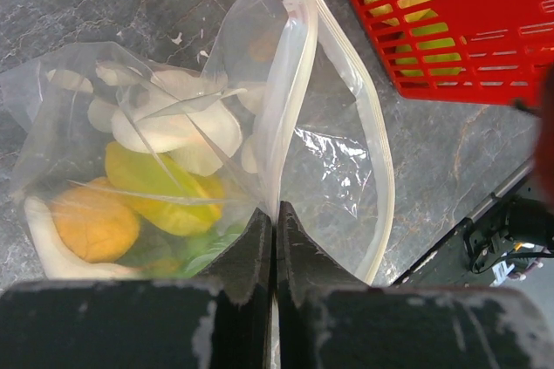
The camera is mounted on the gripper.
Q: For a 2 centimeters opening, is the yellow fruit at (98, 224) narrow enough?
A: No
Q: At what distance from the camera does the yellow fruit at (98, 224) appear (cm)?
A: 27.2 centimeters or so.
